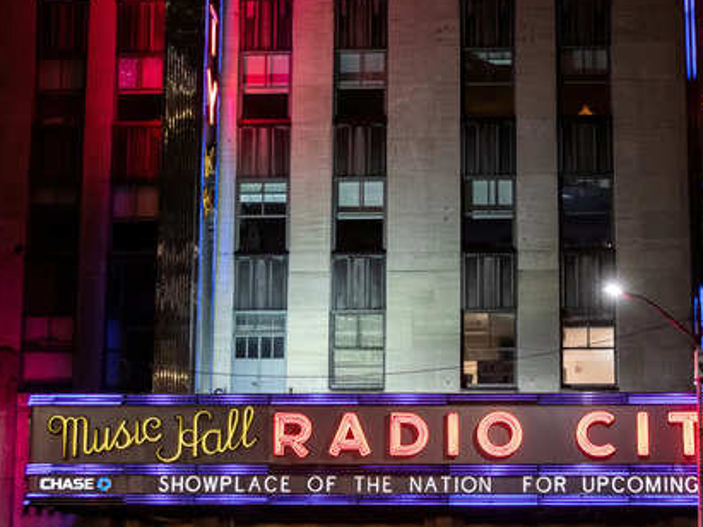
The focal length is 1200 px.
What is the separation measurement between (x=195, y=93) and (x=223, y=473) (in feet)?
36.1

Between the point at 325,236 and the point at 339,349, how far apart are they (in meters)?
3.63

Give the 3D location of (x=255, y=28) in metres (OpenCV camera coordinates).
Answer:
(-3.11, -7.65, 39.73)

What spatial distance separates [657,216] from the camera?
37.5m

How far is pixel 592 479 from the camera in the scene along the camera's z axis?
1231 inches

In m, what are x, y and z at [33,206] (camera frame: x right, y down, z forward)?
(-10.01, -1.79, 38.35)

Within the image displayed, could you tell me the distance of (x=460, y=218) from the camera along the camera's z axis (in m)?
38.0

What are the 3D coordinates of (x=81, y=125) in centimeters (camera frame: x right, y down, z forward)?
(-854, -433, 3859)

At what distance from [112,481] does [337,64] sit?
51.0 feet

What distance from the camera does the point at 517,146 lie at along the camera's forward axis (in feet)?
126

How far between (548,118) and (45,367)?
17.6m

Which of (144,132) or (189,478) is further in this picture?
(144,132)

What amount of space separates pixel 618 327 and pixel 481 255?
481 centimetres

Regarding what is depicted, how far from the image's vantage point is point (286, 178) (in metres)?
38.9

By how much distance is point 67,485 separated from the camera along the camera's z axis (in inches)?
1268

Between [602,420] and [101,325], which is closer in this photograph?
[602,420]

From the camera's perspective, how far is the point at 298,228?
38308 mm

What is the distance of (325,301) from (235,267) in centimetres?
309

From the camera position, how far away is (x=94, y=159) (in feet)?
125

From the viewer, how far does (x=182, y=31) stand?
35.5m
